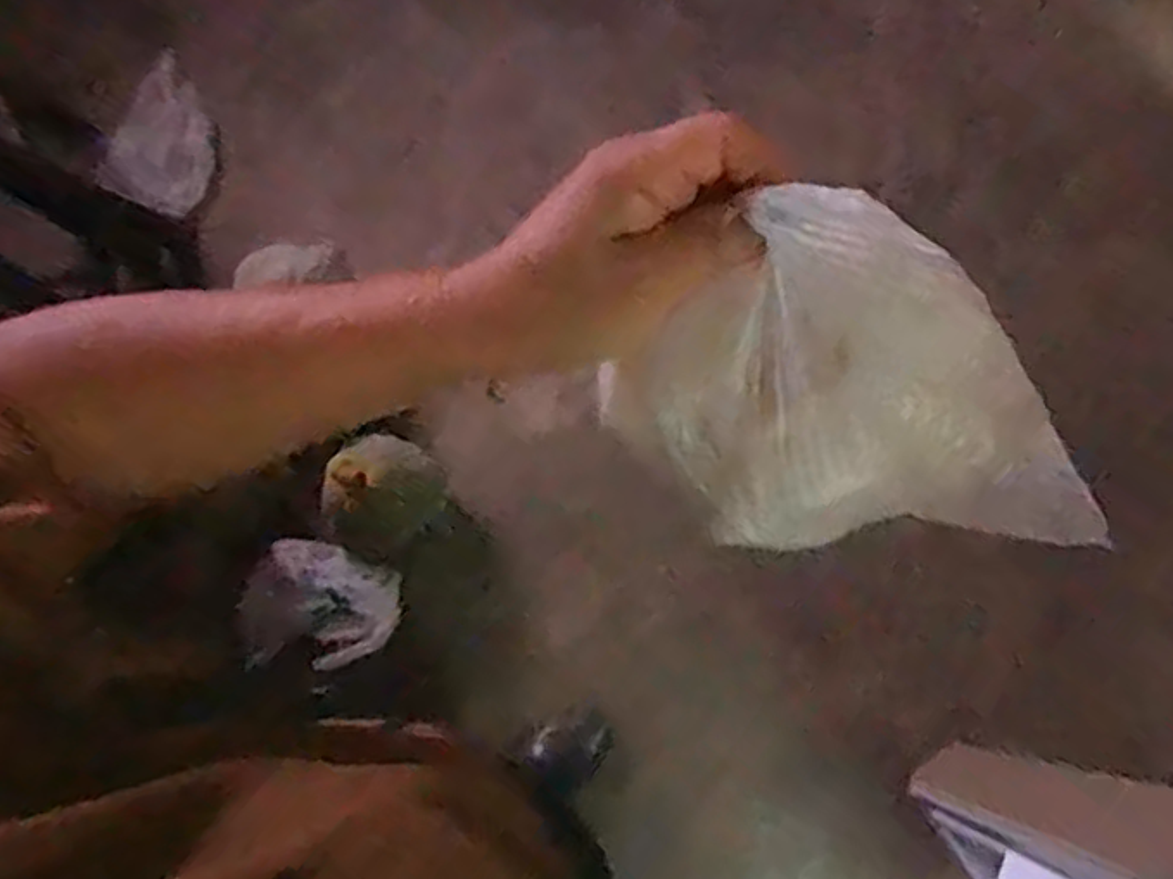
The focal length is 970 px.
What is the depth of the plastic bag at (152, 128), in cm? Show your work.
Endpoints: (174, 55), (104, 188)
Physical size ≈ 24.4 cm
Size in pixels = √((174 - 104)² + (188 - 55)²) = 150 px
Depth = focal length × physical size / size in pixels = 970 × 24.4 / 150 = 157.8 cm
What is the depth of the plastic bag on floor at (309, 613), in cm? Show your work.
Endpoints: (236, 608), (402, 608)
Physical size ≈ 21.7 cm
Size in pixels = 402 - 236 = 166 px
Depth = focal length × physical size / size in pixels = 970 × 21.7 / 166 = 126.8 cm
